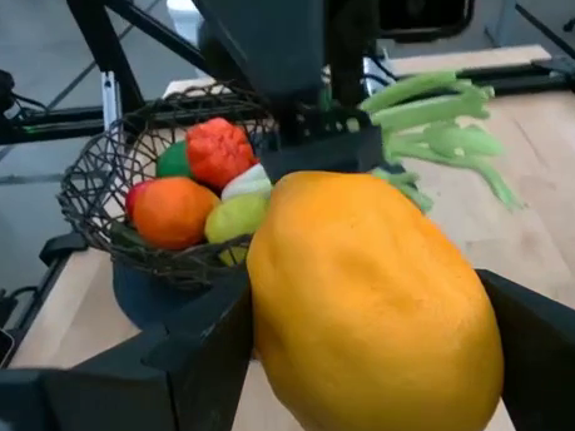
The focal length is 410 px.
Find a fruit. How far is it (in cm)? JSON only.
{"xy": [465, 308], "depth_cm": 8.1}
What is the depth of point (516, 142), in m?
0.568
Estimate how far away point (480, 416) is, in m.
0.079
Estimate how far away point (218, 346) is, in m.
0.076
